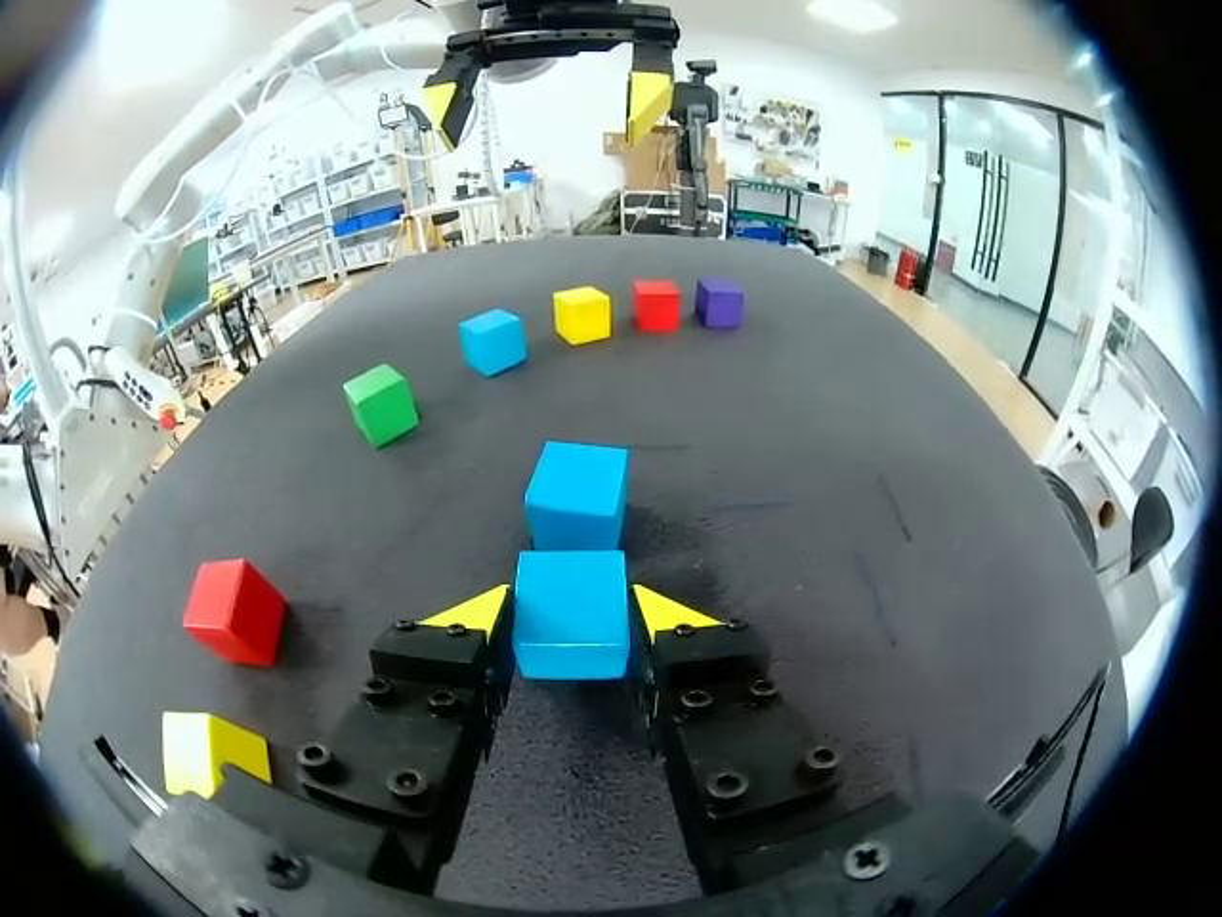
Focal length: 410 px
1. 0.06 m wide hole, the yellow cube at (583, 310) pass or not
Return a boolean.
True
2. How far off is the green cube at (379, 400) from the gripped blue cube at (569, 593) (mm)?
148 mm
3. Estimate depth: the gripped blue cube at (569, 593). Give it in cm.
9.7 cm
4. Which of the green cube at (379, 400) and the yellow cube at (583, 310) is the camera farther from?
The yellow cube
